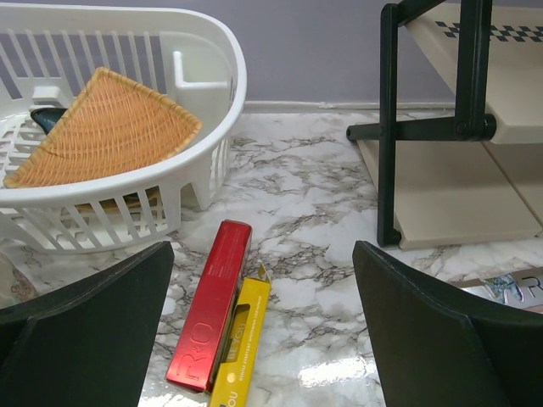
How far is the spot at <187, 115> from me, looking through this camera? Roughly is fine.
Its depth is about 0.42 metres.
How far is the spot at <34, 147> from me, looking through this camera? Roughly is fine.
Its depth is about 0.49 metres.
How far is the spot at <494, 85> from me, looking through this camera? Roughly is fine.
Its depth is about 0.33 metres.
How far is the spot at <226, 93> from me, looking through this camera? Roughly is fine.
Its depth is about 0.49 metres.
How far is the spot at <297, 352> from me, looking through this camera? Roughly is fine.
Its depth is about 0.38 metres.
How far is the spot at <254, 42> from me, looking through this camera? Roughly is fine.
Its depth is about 0.55 metres.
